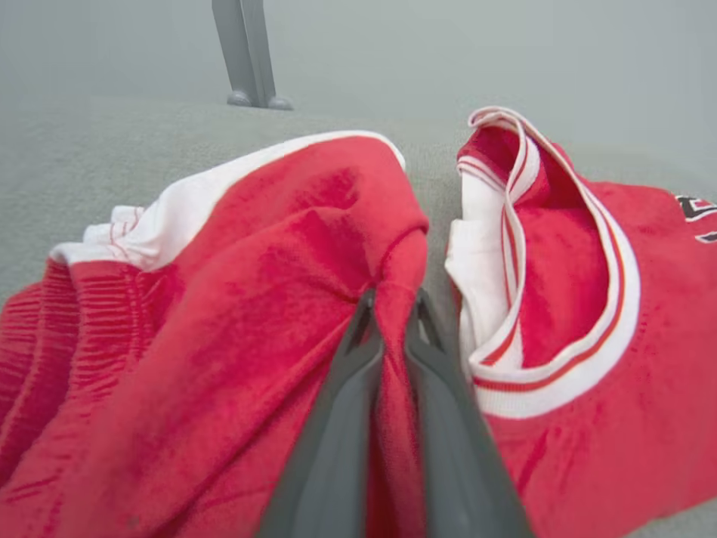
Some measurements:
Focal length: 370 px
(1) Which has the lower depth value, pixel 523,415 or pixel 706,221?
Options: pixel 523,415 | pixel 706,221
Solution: pixel 523,415
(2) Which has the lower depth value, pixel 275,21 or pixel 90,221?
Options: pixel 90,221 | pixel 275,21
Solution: pixel 90,221
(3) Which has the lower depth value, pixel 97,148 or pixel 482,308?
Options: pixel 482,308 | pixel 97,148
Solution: pixel 482,308
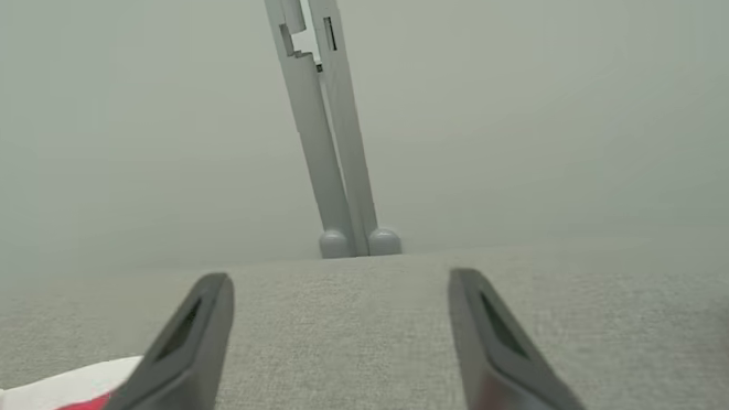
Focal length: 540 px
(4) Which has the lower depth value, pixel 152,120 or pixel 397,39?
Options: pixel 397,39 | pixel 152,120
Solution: pixel 397,39
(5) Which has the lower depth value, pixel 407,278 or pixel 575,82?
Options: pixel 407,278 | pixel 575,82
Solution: pixel 407,278
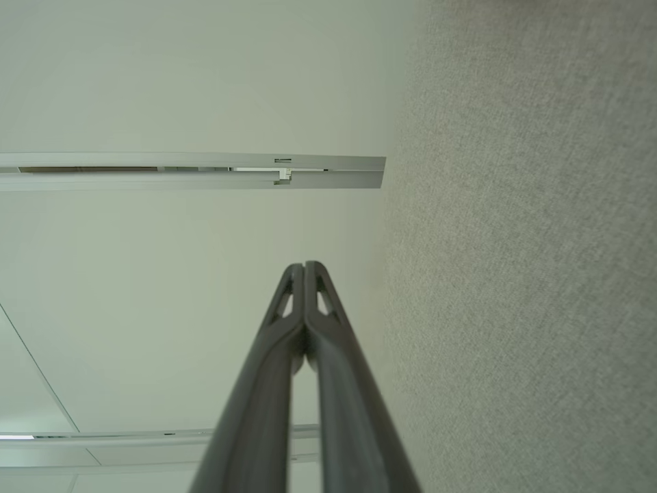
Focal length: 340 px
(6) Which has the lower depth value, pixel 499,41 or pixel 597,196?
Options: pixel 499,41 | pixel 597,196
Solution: pixel 597,196
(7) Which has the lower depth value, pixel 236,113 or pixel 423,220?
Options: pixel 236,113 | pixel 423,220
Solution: pixel 423,220
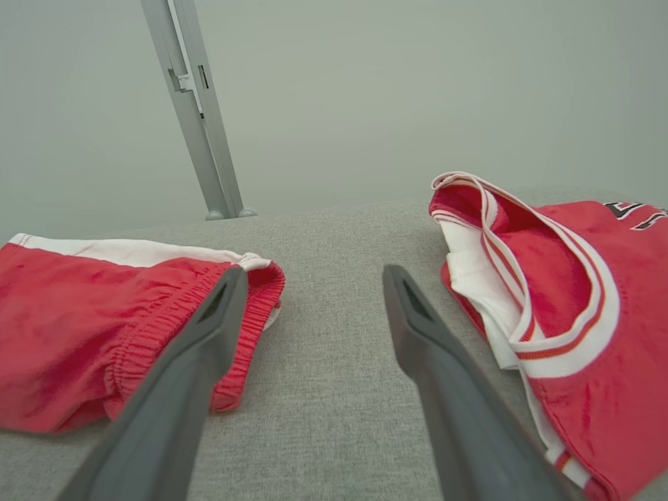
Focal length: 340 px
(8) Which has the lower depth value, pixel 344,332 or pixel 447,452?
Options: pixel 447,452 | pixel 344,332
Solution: pixel 447,452
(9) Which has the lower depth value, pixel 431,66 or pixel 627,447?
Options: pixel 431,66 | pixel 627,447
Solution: pixel 627,447
